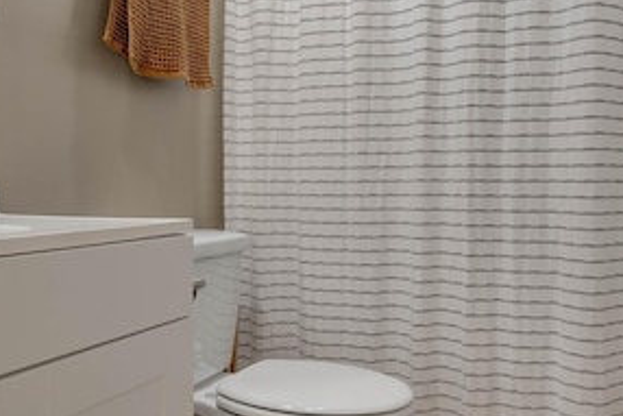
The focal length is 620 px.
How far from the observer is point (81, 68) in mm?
1473

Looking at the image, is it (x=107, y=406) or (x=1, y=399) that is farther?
(x=107, y=406)

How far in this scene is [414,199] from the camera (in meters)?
1.76

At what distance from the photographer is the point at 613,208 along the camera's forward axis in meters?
1.57

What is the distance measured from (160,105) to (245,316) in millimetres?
719

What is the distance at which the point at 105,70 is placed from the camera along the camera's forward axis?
155cm

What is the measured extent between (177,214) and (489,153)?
0.92 metres

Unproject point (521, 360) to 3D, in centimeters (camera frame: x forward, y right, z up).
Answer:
(166, 57, -41)

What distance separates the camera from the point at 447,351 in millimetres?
1750

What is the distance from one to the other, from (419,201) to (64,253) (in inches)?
45.5

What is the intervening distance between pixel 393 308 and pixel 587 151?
691 mm

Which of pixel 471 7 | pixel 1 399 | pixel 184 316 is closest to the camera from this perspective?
pixel 1 399

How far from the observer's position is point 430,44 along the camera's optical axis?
1734 millimetres

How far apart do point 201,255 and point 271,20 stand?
0.83 metres

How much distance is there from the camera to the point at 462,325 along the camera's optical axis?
1710 mm

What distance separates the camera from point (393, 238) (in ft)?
5.94

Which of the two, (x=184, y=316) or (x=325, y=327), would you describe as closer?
(x=184, y=316)

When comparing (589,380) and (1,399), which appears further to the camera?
(589,380)

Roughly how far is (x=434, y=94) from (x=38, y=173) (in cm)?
104

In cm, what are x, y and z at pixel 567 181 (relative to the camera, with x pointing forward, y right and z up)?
(159, 67, 7)

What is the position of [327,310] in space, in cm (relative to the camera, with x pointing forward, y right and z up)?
(188, 6, -31)

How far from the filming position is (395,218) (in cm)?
181

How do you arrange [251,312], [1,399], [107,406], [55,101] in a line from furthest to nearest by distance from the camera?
[251,312] → [55,101] → [107,406] → [1,399]
